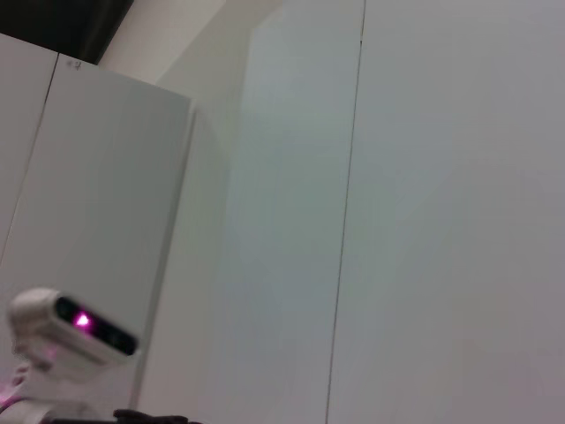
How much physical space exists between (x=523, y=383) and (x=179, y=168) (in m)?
0.926

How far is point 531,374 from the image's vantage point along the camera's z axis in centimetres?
41.7

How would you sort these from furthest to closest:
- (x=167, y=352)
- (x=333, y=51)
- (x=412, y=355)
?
1. (x=167, y=352)
2. (x=333, y=51)
3. (x=412, y=355)

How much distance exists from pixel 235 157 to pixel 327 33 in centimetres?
28.5

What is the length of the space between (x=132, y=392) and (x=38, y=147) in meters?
0.528

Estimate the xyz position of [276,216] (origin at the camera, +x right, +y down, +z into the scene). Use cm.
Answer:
(-1.7, 0.6, 78.9)

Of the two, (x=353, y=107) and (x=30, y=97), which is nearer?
(x=353, y=107)

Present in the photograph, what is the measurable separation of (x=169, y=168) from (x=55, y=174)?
0.771ft

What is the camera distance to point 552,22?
0.465 metres

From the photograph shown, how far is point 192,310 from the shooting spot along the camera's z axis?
38.34 inches

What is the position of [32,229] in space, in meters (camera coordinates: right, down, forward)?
(-0.498, 0.031, 1.049)

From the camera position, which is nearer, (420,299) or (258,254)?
(420,299)

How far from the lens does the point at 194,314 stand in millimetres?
962

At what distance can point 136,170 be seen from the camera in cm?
116.4

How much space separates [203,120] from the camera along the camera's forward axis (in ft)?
3.727

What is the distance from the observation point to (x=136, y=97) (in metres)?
1.179

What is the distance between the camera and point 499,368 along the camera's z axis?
1.447ft

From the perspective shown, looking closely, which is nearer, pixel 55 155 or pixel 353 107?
pixel 353 107

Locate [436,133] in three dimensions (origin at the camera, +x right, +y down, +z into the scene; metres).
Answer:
(0.152, -0.082, 0.553)

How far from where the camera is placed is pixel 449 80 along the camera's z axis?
1.809 feet

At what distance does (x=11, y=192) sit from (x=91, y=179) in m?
0.148

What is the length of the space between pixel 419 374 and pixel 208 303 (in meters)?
0.492

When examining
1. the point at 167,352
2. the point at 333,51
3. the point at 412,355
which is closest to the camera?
the point at 412,355
